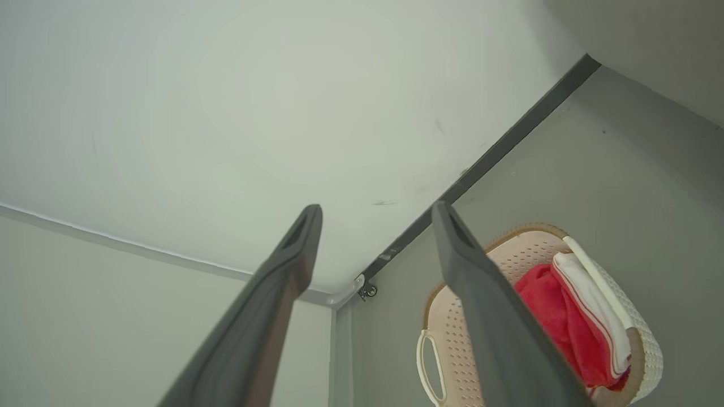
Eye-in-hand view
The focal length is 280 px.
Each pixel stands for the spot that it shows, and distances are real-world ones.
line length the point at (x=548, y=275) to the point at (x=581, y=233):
13.0 centimeters
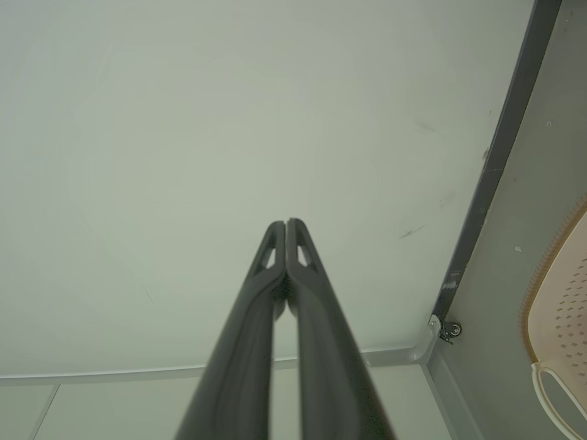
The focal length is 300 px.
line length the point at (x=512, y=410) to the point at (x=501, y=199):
45.6 centimeters
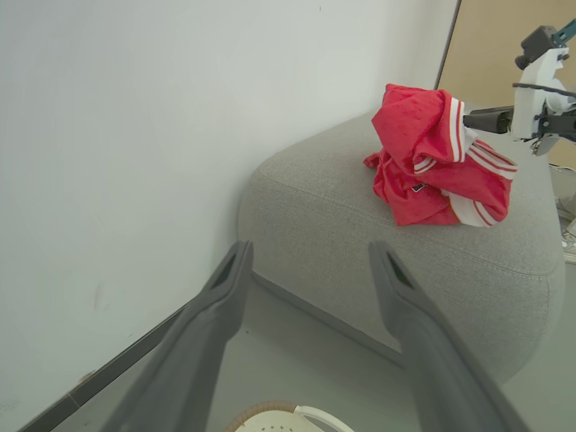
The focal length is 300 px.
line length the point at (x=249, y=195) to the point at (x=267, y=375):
33.5 centimeters
